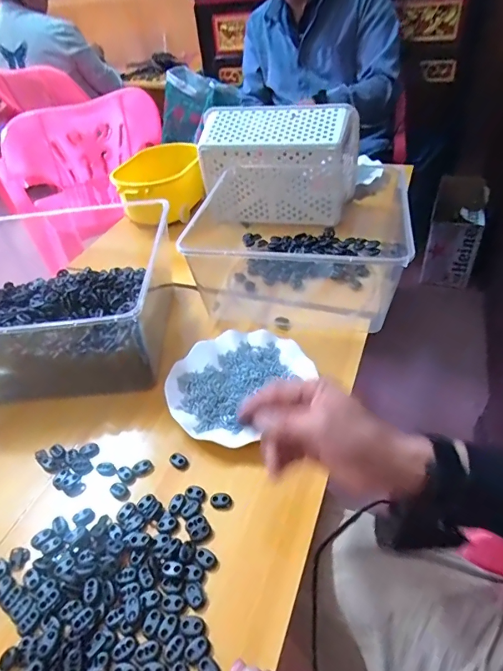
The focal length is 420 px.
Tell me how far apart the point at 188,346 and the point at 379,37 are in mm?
978

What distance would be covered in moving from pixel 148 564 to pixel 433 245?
135.4 cm

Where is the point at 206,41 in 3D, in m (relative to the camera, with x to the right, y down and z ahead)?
(-0.162, -1.061, 1.526)

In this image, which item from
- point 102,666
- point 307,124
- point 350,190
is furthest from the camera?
point 350,190

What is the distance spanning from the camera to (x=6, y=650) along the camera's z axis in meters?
0.36

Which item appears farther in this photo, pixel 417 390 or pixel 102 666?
pixel 417 390

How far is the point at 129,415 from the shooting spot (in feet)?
2.04

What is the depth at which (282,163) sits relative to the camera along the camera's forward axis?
75.4cm

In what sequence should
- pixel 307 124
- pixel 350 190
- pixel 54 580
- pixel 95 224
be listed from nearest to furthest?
pixel 54 580 < pixel 307 124 < pixel 350 190 < pixel 95 224

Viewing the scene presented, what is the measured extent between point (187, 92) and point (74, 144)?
0.58 metres

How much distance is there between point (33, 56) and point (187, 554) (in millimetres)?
1924

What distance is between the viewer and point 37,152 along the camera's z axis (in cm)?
114.7

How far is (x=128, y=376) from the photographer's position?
1.807 feet

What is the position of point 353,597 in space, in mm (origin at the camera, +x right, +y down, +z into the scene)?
(96, 248, 399)

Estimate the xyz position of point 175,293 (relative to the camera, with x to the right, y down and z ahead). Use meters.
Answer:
(-0.132, -0.074, 0.736)

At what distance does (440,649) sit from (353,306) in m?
0.45

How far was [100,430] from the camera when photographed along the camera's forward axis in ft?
2.04

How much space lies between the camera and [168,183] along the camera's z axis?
843mm

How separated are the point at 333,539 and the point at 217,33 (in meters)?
1.66

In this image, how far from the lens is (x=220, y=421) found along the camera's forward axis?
0.50m

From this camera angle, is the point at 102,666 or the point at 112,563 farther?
the point at 112,563

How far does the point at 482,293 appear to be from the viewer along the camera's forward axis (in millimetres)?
1440

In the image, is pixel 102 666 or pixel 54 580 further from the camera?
pixel 54 580
